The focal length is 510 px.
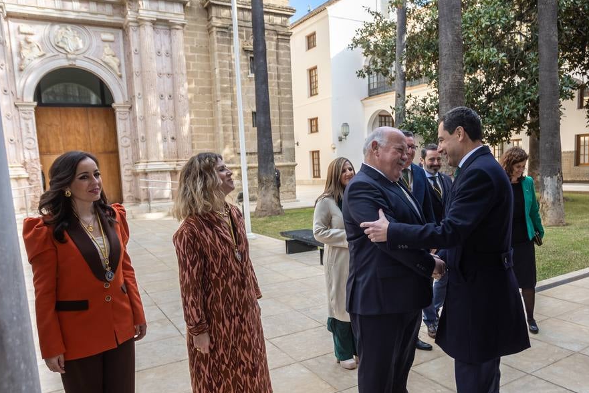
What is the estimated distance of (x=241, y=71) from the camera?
64.4ft

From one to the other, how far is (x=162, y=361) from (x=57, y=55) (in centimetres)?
1496

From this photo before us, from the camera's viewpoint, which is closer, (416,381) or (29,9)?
(416,381)

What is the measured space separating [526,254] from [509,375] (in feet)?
4.43

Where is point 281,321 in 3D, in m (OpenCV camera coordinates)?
(-0.14, 1.40, 5.61)

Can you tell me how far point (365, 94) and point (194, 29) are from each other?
14.8 m

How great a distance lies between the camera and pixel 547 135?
1103 centimetres

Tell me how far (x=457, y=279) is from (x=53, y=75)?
18487 mm

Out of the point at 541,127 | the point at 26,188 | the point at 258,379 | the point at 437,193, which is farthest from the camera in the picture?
the point at 26,188

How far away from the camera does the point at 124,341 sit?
2701 mm

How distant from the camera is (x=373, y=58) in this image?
19.7 meters

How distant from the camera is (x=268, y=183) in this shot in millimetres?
15573

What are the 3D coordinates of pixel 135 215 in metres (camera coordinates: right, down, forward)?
(-5.32, 0.68, 17.65)

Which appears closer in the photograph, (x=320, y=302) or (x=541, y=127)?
(x=320, y=302)

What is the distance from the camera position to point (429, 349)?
4488mm

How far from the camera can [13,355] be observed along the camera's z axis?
4.10ft

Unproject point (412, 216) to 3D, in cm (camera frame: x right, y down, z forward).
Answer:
(68, 12, 284)

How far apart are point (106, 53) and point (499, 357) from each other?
58.3 ft

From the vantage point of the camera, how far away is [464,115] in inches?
102

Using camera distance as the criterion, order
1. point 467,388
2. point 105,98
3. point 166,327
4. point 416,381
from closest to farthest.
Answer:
point 467,388
point 416,381
point 166,327
point 105,98

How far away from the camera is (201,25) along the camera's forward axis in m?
18.9

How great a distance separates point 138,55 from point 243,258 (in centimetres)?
1624

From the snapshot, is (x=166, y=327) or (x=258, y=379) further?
(x=166, y=327)
